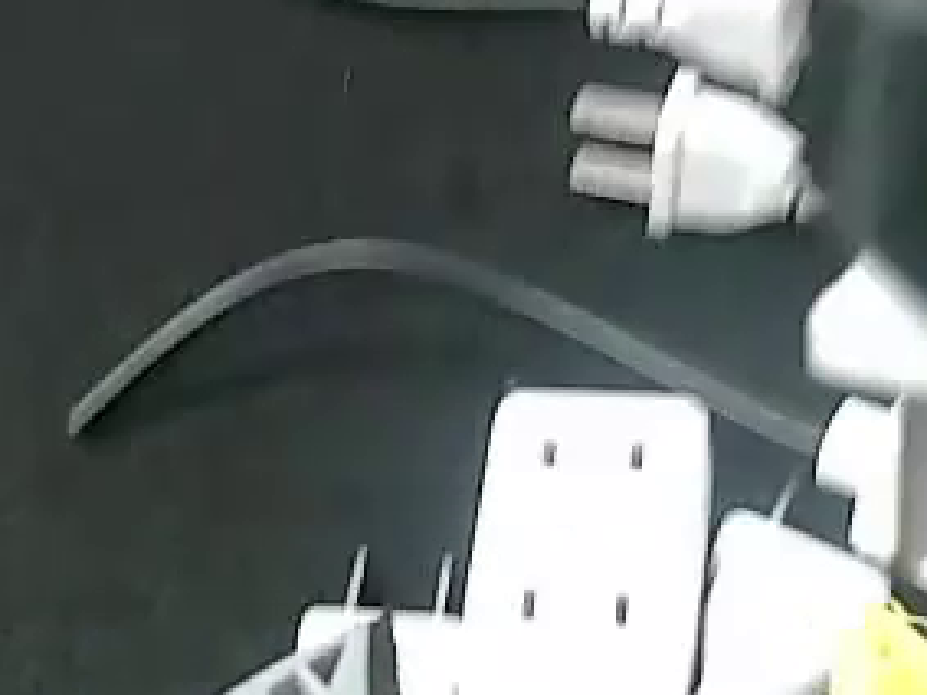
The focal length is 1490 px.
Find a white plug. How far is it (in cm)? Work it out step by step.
Position in the image: (699, 155)
Endpoints: (683, 70), (696, 230)
Apparent size = √((696 - 683)² + (230 - 70)²) = 161 px
True size ≈ 2.8 cm
Depth = focal length × true size / apparent size = 1490 × 2.8 / 161 = 25.9 cm
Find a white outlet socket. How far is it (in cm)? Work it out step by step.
Position in the image: (587, 552)
Endpoints: (467, 602), (695, 627)
Apparent size = √((695 - 467)² + (627 - 602)²) = 229 px
True size ≈ 3.0 cm
Depth = focal length × true size / apparent size = 1490 × 3.0 / 229 = 19.5 cm
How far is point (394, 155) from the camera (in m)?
0.279
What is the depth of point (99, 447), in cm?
24.6
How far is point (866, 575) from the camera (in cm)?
20.0
